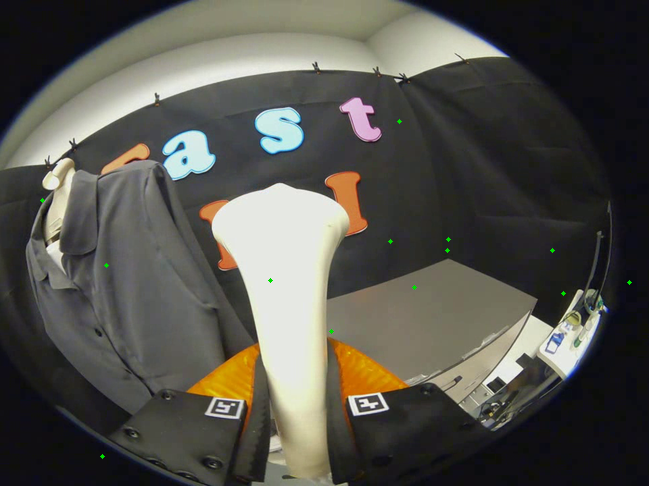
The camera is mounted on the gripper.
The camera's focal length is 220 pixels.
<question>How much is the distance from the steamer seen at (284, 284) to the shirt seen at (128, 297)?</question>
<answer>The 3D distance between the steamer seen at (284, 284) and the shirt seen at (128, 297) comes to 25.9 centimeters.</answer>
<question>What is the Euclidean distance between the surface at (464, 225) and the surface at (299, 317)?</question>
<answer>The distance of the surface at (464, 225) from the surface at (299, 317) is about 114.5 centimeters.</answer>
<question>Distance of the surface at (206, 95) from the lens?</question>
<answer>The surface at (206, 95) lies at roughly 61.4 centimeters from the camera.</answer>
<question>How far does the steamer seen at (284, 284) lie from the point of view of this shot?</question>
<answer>The depth at the steamer seen at (284, 284) is 10.6 centimeters.</answer>
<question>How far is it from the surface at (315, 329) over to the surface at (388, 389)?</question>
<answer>The direct distance between the surface at (315, 329) and the surface at (388, 389) works out to 5.4 centimeters.</answer>
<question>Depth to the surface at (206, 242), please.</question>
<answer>The depth of the surface at (206, 242) is 75.3 centimeters.</answer>
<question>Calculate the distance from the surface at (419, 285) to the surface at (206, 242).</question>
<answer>The Euclidean distance from the surface at (419, 285) to the surface at (206, 242) measures 74.6 centimeters.</answer>
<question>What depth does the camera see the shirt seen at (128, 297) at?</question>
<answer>The photo places the shirt seen at (128, 297) at a depth of 19.1 centimeters.</answer>
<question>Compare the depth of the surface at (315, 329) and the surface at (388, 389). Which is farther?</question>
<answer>Of the surface at (315, 329) and the surface at (388, 389), the more distant from the viewpoint is the surface at (315, 329).</answer>
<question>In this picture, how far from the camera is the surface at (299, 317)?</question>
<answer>The estimated depth of the surface at (299, 317) from the camera is 10.3 centimeters.</answer>
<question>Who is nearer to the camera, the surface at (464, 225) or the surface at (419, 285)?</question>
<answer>Between the surface at (464, 225) and the surface at (419, 285), the one closer to the camera is the surface at (419, 285).</answer>
